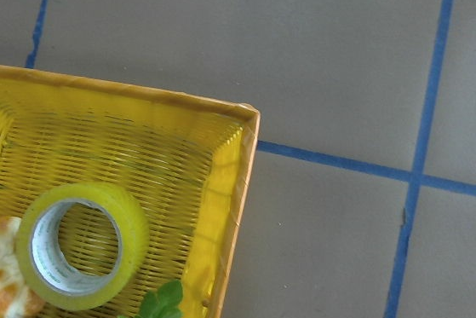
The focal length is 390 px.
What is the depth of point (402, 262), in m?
0.363
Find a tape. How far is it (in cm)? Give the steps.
Location: (70, 289)
Edge pixels: (34, 201), (127, 281)
Apparent size = sqrt((127 - 34)^2 + (281 - 201)^2) = 123 px
Real size ≈ 10.7 cm
Depth = focal length * real size / apparent size = 390 * 10.7 / 123 = 33.9 cm
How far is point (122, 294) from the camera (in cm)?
37.8
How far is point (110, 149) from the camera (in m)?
0.396
